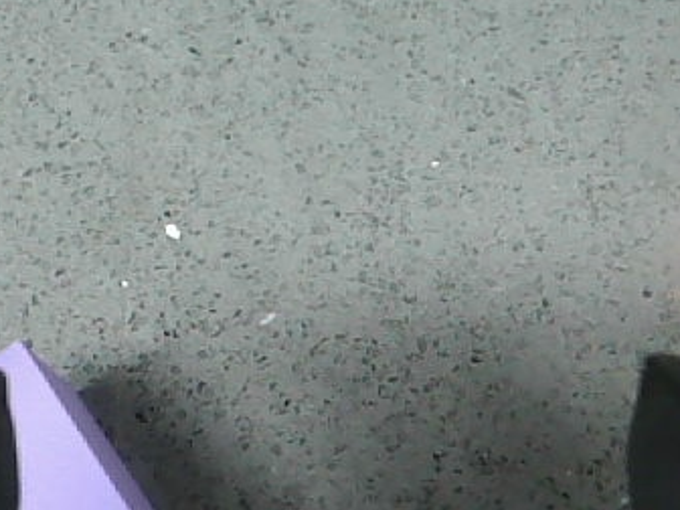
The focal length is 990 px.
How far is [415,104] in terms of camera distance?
1.043 feet

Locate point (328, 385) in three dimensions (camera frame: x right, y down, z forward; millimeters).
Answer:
(-3, 37, 289)

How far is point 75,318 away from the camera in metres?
0.292

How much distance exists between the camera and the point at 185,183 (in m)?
0.307

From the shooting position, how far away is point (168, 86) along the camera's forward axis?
0.317 metres

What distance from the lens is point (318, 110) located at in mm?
316

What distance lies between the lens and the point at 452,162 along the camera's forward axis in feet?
1.023

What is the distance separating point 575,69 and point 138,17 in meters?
0.145

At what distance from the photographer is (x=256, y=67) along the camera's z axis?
12.62 inches

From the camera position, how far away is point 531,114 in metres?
0.318

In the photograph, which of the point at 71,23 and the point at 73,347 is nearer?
the point at 73,347

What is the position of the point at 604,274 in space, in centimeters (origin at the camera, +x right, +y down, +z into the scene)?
(7.9, 0.5, 30.2)

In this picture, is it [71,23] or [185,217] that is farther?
[71,23]

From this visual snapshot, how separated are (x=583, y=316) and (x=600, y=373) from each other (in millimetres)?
17

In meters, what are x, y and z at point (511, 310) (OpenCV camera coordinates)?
(0.050, 0.016, 0.297)

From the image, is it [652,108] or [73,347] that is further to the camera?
[652,108]

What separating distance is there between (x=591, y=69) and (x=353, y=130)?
8.2cm

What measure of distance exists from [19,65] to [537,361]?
0.612 ft

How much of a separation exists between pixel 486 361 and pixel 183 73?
0.132 m

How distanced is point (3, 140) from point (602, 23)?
0.199 m

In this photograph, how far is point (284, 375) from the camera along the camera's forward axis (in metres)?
0.289
